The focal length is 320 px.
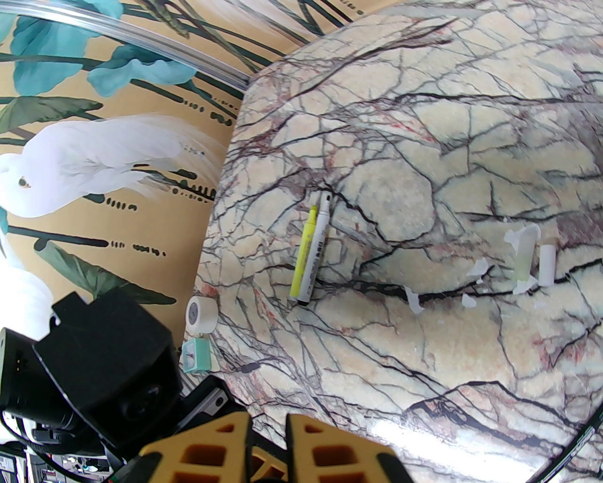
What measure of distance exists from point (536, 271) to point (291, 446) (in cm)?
23.8

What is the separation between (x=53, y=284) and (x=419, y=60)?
0.77 meters

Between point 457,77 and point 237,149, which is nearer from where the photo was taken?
point 457,77

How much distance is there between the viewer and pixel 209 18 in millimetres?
526

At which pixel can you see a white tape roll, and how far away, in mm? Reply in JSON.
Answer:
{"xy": [202, 313], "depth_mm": 541}

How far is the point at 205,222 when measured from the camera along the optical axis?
0.75 meters

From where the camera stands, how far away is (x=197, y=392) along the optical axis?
15.4 cm

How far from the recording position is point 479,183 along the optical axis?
0.779 ft

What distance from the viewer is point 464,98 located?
258 millimetres

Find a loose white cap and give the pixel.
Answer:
(546, 264)

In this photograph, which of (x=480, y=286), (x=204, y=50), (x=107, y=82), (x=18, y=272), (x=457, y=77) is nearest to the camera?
(x=480, y=286)

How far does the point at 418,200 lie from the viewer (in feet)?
0.96

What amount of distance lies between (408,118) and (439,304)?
8.23 inches

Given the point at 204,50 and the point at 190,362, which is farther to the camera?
the point at 204,50

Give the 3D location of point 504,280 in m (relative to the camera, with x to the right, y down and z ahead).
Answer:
(0.191, 0.030, 0.204)

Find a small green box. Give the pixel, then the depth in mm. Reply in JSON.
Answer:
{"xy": [193, 354], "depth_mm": 541}

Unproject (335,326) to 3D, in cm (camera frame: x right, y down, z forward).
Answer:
(7.2, 9.1, 34.4)

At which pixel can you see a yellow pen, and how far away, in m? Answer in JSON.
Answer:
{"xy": [304, 254], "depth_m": 0.392}

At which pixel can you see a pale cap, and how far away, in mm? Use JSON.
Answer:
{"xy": [522, 261], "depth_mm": 193}

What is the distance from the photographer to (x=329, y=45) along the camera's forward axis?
47.2cm

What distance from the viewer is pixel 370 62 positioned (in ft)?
1.25

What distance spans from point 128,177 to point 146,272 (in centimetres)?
21.9
